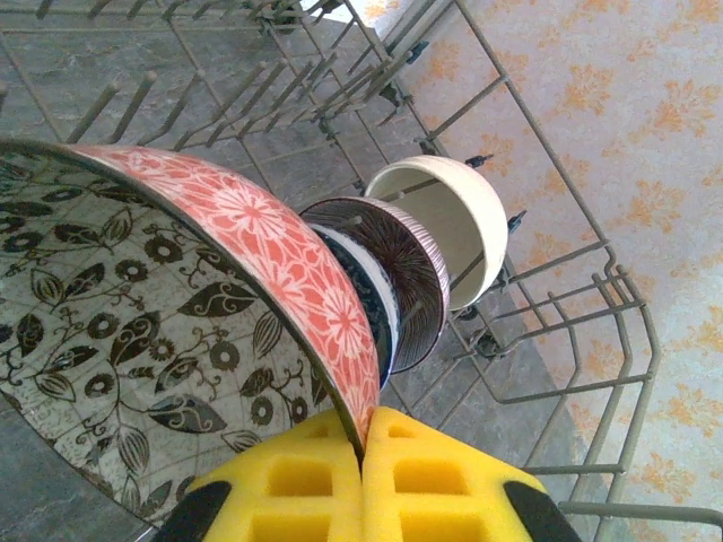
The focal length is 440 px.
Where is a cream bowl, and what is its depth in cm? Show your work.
Position in the image: (458, 215)
Edge pixels: (404, 159), (495, 279)
Apparent size = sqrt((495 - 404)^2 + (279 - 159)^2) = 151 px
Physical size: about 9.8 cm
Depth = focal length * physical size / apparent size = 440 * 9.8 / 151 = 28.6 cm
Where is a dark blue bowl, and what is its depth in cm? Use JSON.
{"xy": [382, 307], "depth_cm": 21.1}
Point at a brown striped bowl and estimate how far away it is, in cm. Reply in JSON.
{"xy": [400, 265], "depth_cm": 23.8}
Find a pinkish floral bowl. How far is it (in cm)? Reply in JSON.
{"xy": [260, 260], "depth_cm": 7.4}
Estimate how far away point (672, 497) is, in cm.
50.1
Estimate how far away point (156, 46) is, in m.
0.35
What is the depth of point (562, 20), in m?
0.47
